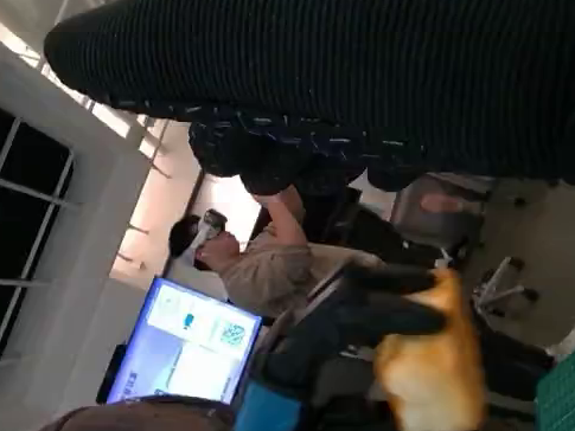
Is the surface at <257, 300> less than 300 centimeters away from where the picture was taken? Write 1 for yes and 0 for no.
1
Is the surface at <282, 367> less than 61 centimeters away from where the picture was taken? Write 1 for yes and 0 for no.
1
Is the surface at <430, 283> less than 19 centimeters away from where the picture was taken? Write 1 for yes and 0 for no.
0
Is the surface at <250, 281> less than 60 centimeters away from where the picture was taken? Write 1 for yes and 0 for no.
0
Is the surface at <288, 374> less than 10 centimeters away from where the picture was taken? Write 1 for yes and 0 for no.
0
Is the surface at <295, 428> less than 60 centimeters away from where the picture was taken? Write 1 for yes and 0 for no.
1
